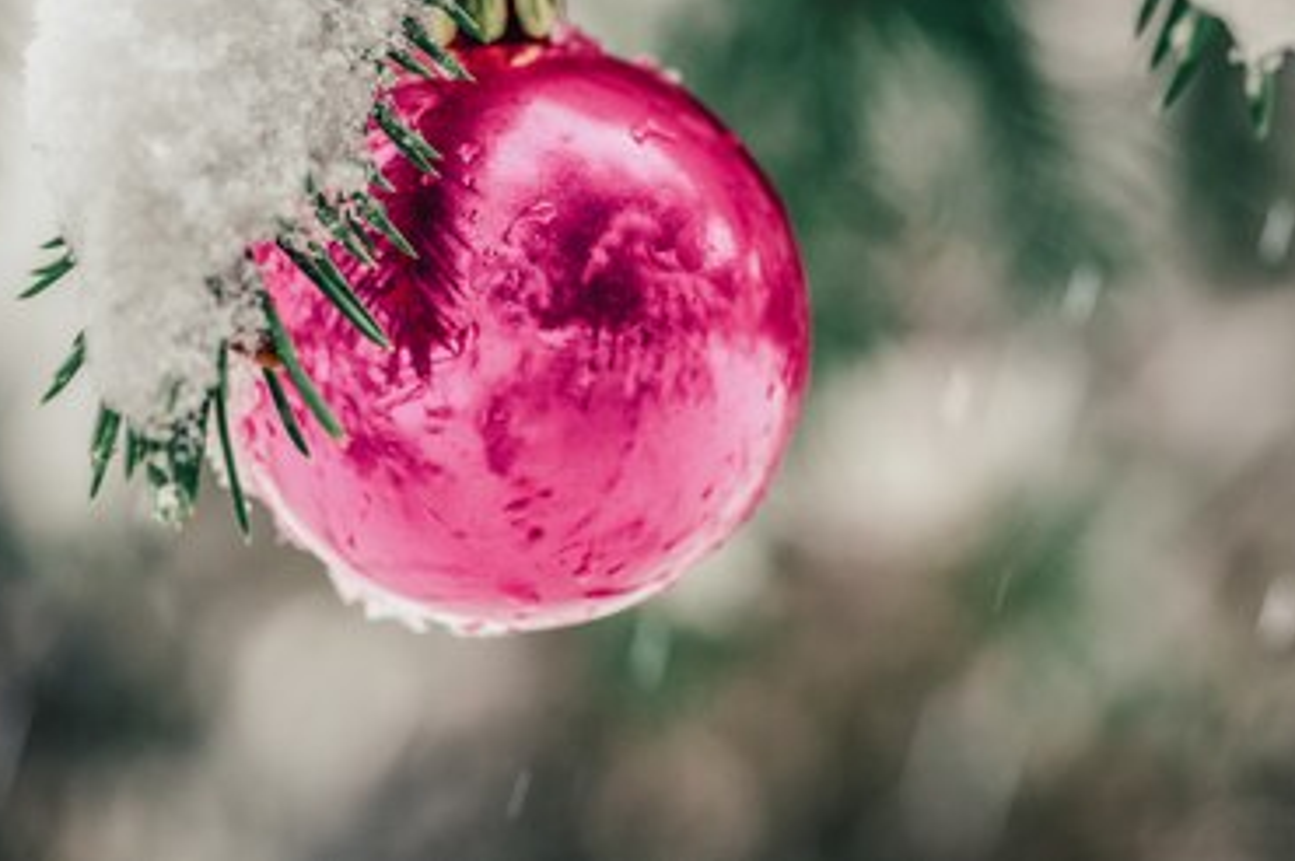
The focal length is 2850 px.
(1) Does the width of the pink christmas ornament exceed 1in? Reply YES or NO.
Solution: YES
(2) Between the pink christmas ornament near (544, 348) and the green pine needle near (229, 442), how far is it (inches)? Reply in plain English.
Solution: Close to 2in.
